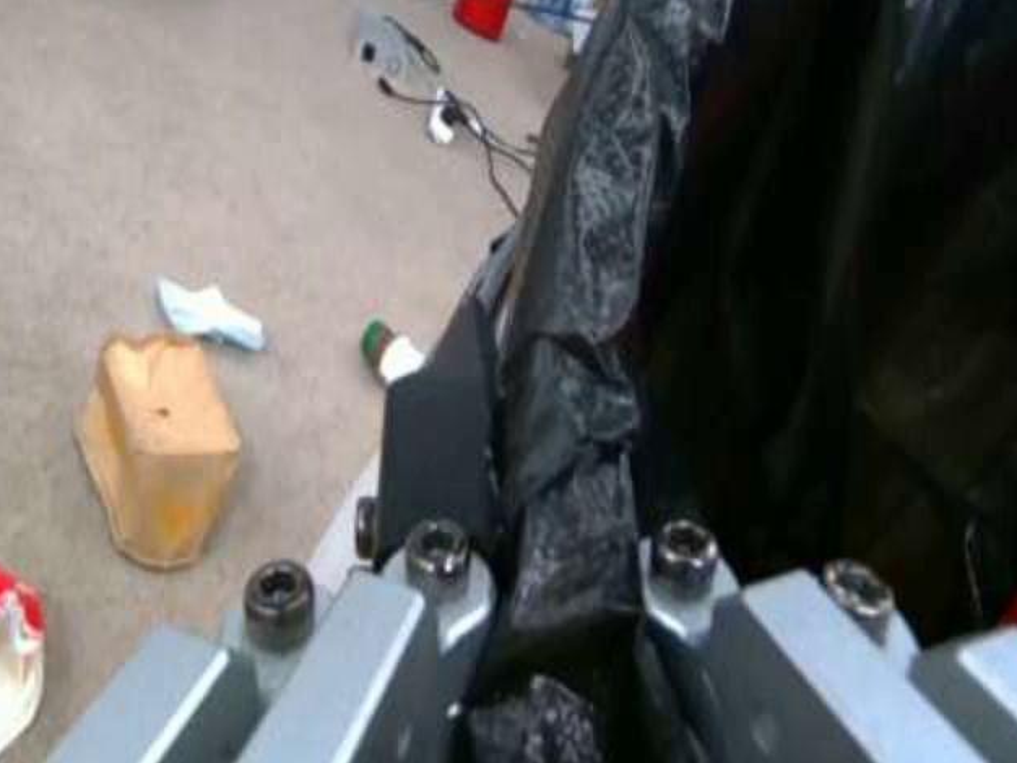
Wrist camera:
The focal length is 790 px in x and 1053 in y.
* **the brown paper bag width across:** 5.1 in
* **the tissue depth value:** 35.5 in
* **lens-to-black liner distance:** 7.3 in
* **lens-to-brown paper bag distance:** 25.5 in
